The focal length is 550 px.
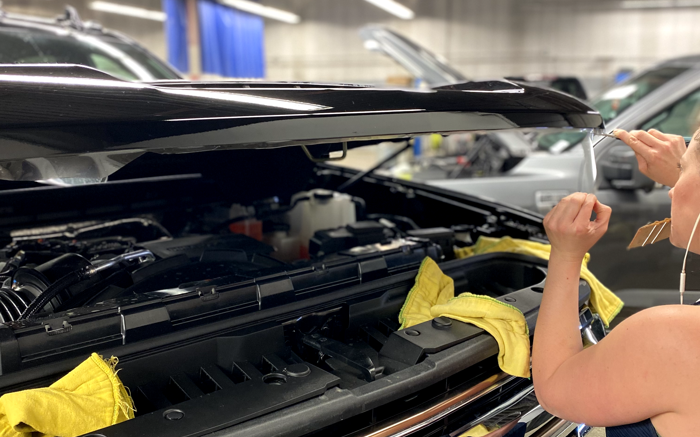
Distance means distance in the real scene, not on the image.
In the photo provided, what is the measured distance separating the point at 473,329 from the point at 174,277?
69 centimetres

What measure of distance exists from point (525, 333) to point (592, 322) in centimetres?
34

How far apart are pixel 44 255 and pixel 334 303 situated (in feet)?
2.47

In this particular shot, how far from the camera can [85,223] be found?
1.79 metres

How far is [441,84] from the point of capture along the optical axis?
149 inches

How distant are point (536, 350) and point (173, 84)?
2.76 ft

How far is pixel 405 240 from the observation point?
1570 millimetres

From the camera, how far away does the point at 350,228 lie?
1.66 metres

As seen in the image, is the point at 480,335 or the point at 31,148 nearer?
the point at 31,148

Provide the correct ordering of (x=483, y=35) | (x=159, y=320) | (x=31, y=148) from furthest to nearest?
1. (x=483, y=35)
2. (x=159, y=320)
3. (x=31, y=148)

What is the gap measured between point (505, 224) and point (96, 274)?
132 centimetres

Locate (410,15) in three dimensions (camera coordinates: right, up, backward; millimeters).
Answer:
(1814, 6131, -16428)

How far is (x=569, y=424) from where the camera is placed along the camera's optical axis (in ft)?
3.89

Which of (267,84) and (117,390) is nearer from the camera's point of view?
(117,390)

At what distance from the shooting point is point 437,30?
16.4m

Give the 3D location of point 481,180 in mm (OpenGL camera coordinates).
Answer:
(814, 238, -3377)

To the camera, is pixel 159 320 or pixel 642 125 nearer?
pixel 159 320

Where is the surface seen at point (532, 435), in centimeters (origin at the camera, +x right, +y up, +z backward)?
(38, -45, -113)

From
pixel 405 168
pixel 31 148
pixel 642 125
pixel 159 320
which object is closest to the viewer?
pixel 31 148

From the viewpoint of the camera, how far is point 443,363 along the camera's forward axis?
972 mm

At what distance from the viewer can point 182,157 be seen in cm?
175

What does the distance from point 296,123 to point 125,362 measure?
1.65 ft

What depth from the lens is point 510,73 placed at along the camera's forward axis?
16.2 meters
